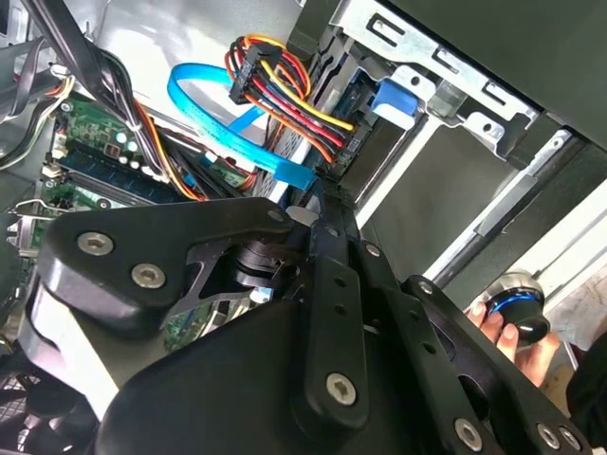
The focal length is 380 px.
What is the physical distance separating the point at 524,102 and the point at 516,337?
0.315 metres

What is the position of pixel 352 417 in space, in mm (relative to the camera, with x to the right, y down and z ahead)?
(8, 30, 59)

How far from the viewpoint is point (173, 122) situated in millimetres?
297

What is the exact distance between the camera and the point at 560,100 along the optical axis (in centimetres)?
12.5

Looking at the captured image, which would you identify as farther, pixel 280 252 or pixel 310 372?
pixel 280 252

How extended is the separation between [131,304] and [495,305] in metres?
0.409

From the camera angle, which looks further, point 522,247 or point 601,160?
point 522,247

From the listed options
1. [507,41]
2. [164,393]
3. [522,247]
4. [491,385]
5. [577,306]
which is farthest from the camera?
[577,306]

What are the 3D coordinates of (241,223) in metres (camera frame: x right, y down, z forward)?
(-0.016, -0.001, 0.101)

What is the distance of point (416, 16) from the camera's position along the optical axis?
0.363ft

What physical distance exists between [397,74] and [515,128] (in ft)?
0.163

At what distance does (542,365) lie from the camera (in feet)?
1.360

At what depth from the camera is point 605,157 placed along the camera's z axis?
137 millimetres

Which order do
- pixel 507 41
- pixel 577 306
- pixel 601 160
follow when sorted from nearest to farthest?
pixel 507 41, pixel 601 160, pixel 577 306

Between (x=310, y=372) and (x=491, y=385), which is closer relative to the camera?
(x=310, y=372)

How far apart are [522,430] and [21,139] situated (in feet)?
1.186

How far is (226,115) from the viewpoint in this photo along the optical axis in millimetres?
297

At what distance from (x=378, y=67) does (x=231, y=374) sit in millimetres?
119

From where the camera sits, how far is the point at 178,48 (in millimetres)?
272

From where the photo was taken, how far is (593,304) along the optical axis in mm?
659

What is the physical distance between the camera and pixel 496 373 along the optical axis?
0.093m

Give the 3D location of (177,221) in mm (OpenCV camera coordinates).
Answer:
(-29, -1, 88)

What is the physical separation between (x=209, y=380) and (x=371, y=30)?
0.358ft
